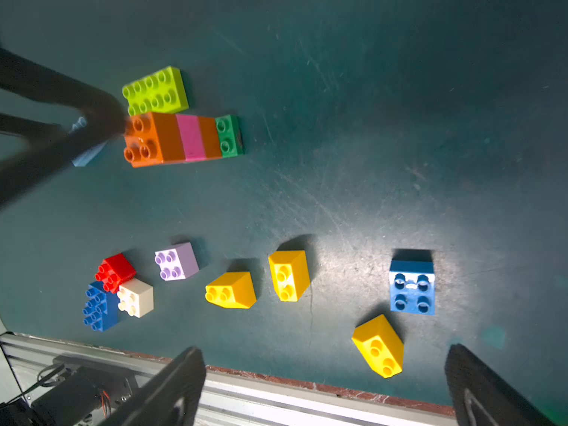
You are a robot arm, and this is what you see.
If the image were flipped top-to-bottom, would the lilac brick at (176, 260) lie to the right or left of the yellow brick at (377, 341)?
=> Left
To increase the gap between the lilac brick at (176, 260) and the yellow brick at (377, 341) by moving only the lilac brick at (176, 260), do I sweep it left or right in the image?
=> Left
If the robot collected items in top-down order as shown in the photo, which of the yellow brick at (377, 341) or the lilac brick at (176, 260) would be collected later?
=> The yellow brick
